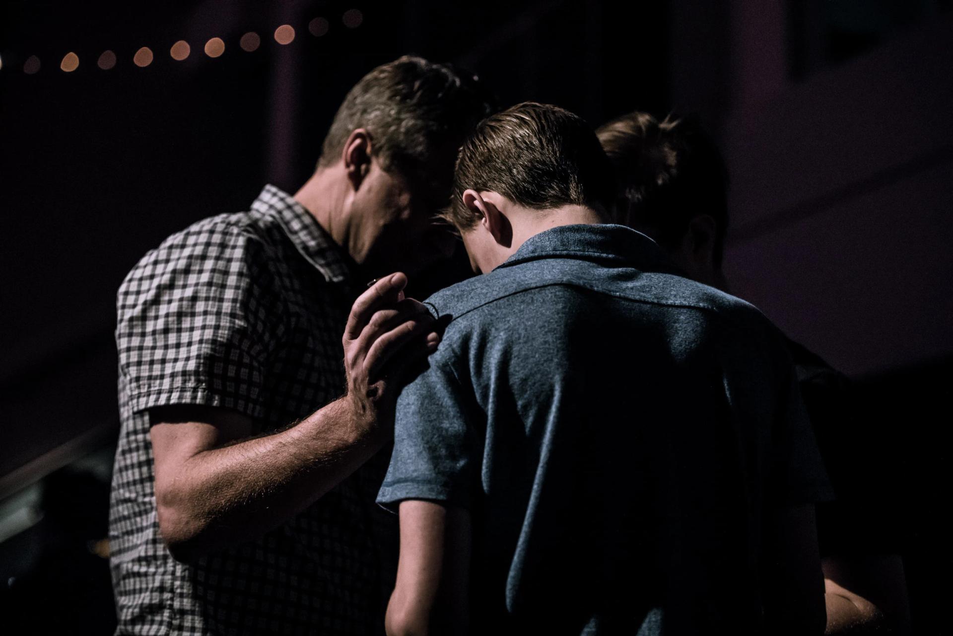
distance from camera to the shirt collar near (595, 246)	1.5 metres.
